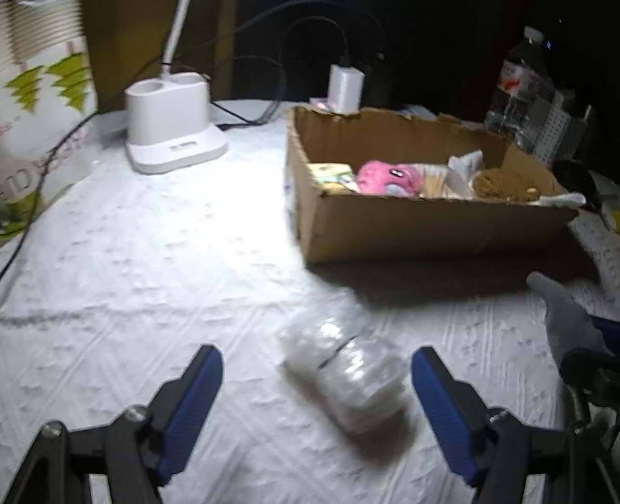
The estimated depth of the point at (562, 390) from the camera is 16.1 centimeters.
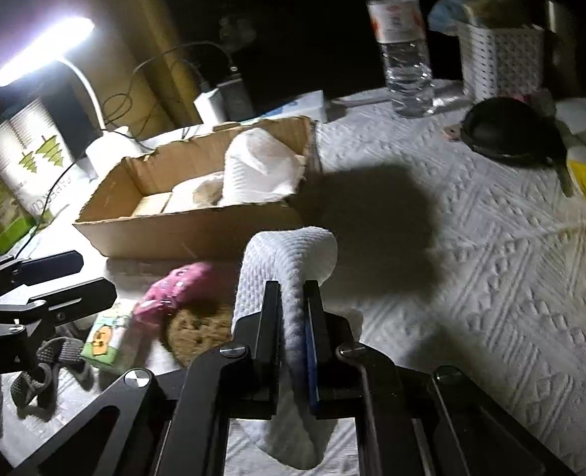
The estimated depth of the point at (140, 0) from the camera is 42.3 centimeters.
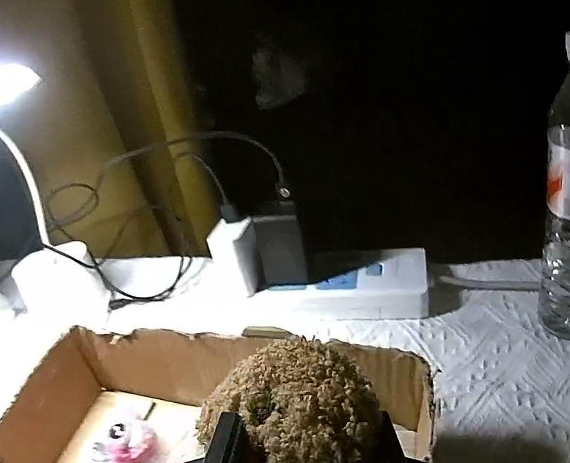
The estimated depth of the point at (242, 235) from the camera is 37.0 centimeters.
